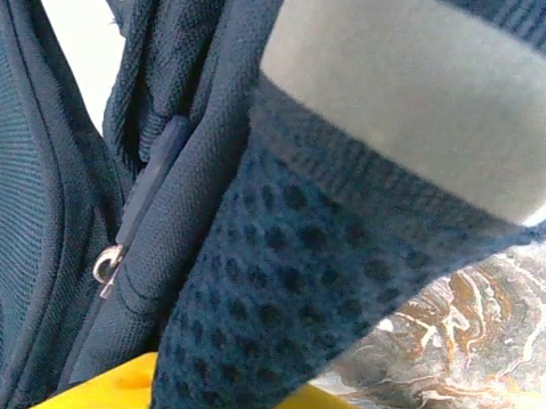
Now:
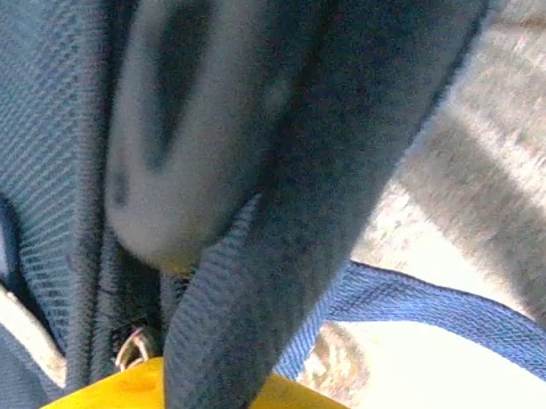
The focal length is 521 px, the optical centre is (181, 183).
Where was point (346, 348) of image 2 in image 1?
[494, 286]
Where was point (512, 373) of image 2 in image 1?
out of view
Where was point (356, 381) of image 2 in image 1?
[512, 326]
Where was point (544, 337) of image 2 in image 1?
out of view
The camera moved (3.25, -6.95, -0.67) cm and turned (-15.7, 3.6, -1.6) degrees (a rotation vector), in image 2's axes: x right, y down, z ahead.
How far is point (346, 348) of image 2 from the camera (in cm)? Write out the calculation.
In image 1: (494, 286)
Lens distortion: small
With the camera's turn undone = (494, 286) rotated by (15.7, -3.6, 1.6) degrees = (445, 149)
Parallax in y = 149 − 348 = -199 px
Pixels from centre = 149 − 183 = -34 px
Depth = (focal length × move down − pixels from centre × move ahead) ÷ parallax = (521 × (-6.95) − (-34) × (-0.67)) ÷ (-199) = (-3620.95 − 22.78) ÷ (-199) = -3643.73 ÷ (-199) = 18.3 cm
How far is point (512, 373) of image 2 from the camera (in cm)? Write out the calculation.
In image 1: out of view, so can't triangulate
Depth ≈ 14.3 cm
